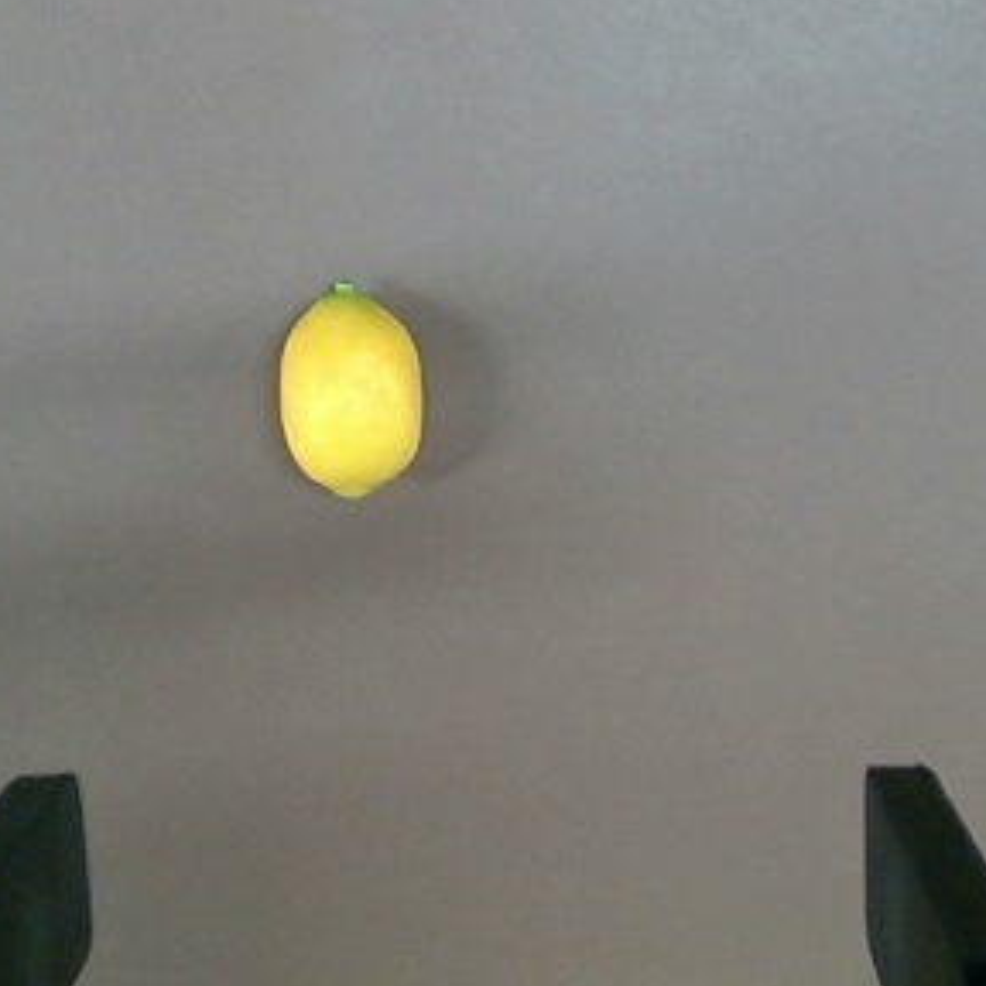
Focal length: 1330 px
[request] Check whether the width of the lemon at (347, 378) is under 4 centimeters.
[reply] No.
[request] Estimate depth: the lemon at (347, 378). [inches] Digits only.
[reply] 21.6
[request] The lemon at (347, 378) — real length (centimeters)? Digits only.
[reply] 8.9
